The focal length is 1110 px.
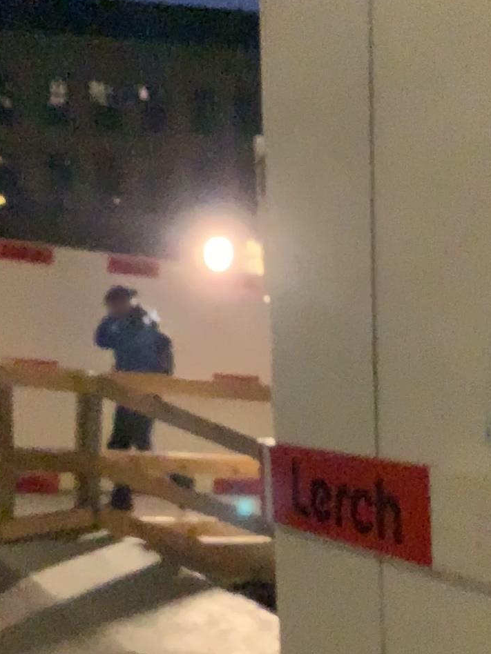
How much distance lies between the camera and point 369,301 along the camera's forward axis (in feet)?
3.38

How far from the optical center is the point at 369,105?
1.01 metres

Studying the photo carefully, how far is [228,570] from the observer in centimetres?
102

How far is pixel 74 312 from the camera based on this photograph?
102 centimetres

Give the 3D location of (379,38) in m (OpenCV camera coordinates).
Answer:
(0.12, -0.25, 0.98)

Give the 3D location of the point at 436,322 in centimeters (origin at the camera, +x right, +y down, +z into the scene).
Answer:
(17, 0, 102)

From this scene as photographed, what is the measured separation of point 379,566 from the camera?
3.45 ft

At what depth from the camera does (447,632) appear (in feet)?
3.24

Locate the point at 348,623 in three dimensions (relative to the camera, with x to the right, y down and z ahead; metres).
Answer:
(0.10, 0.30, 1.10)

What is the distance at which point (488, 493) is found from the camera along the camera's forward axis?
3.36 feet

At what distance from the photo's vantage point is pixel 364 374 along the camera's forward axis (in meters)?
1.04

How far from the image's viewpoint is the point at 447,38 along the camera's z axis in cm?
97
